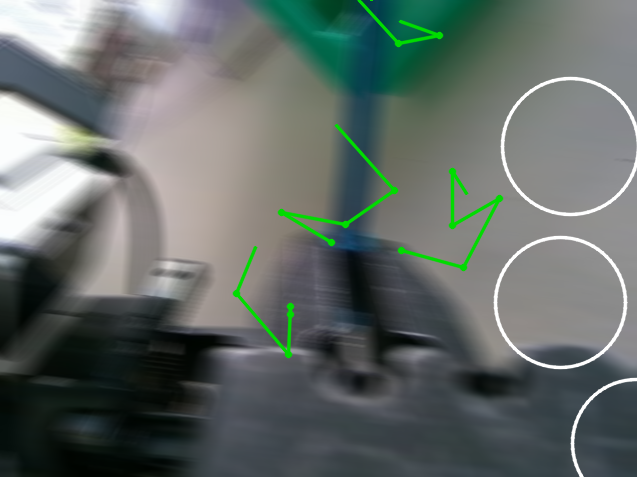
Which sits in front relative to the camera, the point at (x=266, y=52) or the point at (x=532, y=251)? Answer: point at (x=532, y=251)
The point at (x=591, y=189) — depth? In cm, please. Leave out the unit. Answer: 11.4
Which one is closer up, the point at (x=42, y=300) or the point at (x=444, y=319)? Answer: point at (x=444, y=319)
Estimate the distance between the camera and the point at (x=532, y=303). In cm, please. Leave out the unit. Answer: 11.3
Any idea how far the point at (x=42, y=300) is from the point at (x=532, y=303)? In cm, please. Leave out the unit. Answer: 14.1
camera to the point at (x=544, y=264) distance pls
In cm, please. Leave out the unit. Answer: 11.5
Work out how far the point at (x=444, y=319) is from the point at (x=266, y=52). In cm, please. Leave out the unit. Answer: 31.8
